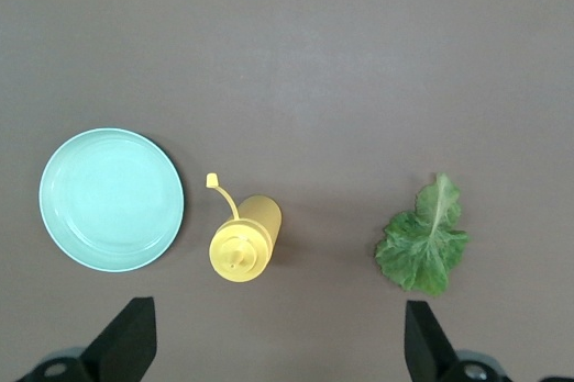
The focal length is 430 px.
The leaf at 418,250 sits 58.1 cm from the camera.
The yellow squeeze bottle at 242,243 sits 42.5 cm from the camera.
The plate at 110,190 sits 58.9 cm from the camera.
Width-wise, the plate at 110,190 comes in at 19.6 cm.
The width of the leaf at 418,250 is 10.4 cm.
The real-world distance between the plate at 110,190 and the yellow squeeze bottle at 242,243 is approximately 27.0 cm.
